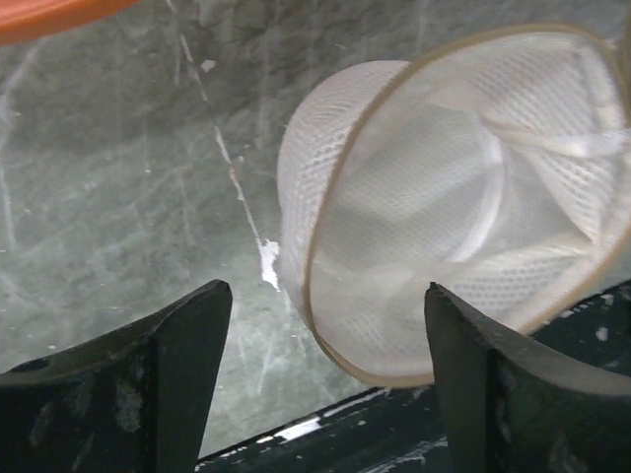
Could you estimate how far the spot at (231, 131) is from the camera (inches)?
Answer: Roughly 11.0 inches.
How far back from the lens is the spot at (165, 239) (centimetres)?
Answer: Around 28.6 centimetres.
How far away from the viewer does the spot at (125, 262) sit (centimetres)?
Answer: Roughly 28.5 centimetres.
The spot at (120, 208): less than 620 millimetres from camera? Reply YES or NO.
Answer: YES
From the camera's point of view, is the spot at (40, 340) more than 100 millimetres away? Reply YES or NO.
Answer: YES
